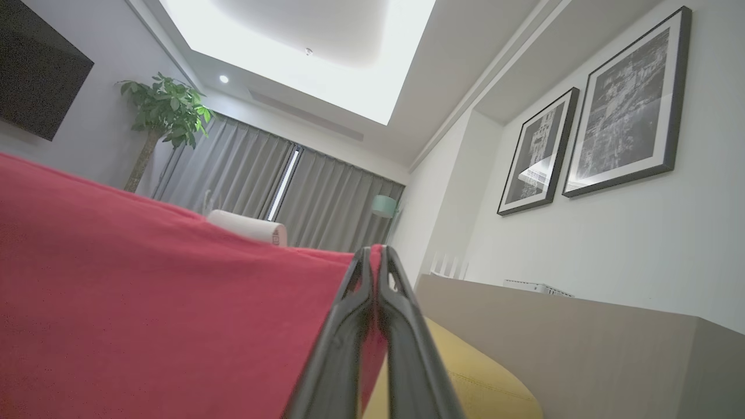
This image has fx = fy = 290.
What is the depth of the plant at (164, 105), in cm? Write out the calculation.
True size ~ 60.2 cm
Opposite edges: (151, 134), (175, 82)
Apparent size = sqrt((175 - 151)**2 + (134 - 82)**2) = 57 px
Distance = focal length * true size / apparent size = 290 * 60.2 / 57 = 306.3 cm
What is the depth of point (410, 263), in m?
2.203
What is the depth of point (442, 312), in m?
1.360
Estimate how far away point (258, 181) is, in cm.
374.0
